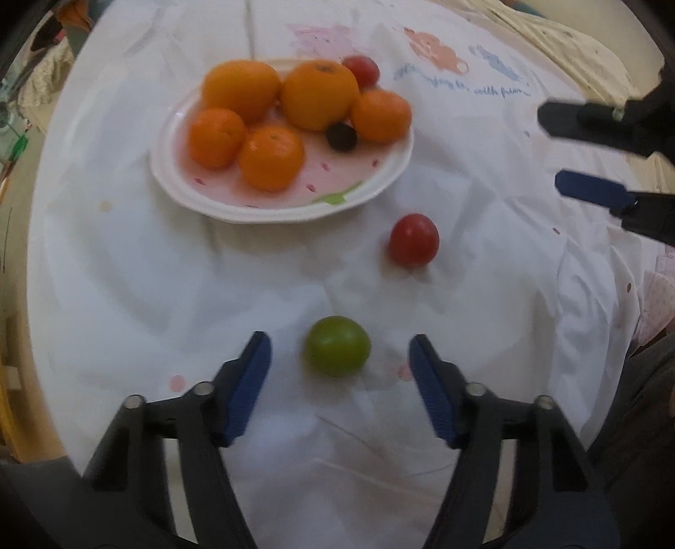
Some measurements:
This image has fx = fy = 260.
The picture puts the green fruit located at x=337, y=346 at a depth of 11.9 cm.
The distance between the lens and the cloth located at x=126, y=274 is 11.8 cm.
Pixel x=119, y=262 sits 11.8 cm from the camera.
